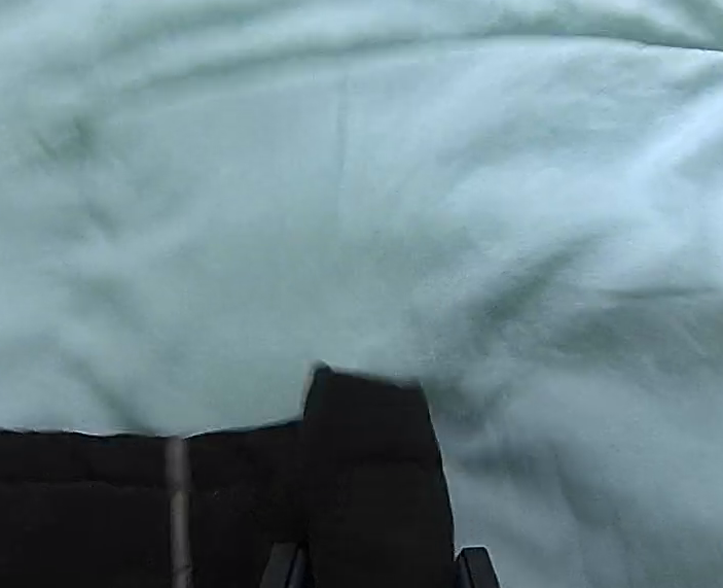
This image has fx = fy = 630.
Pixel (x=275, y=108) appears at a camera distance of 0.218 m.
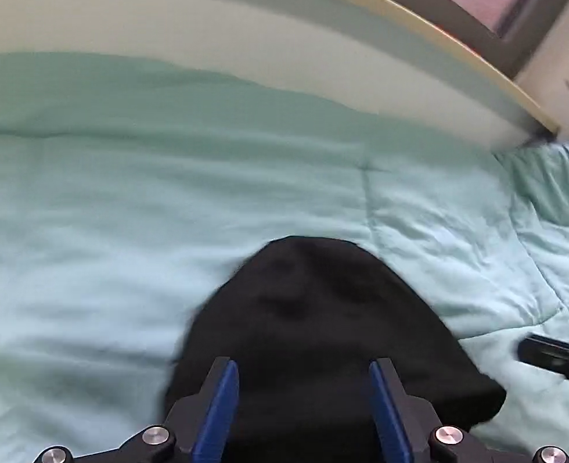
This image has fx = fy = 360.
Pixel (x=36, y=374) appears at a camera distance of 0.180 m.
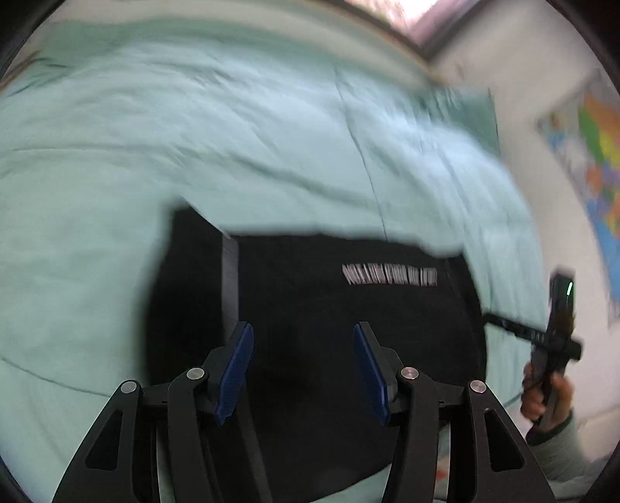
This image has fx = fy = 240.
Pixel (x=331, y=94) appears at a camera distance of 0.566 m.
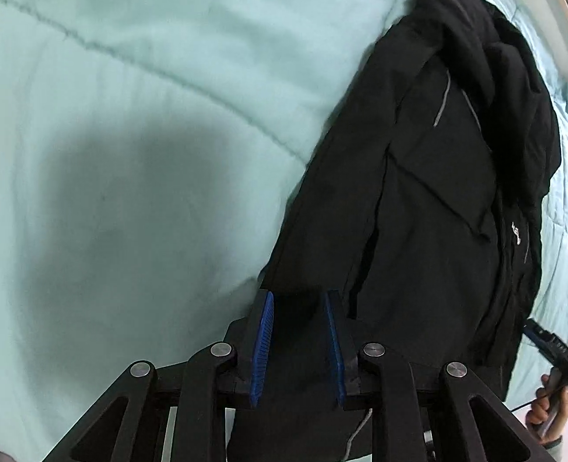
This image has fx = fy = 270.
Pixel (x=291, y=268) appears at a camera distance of 0.139 m.
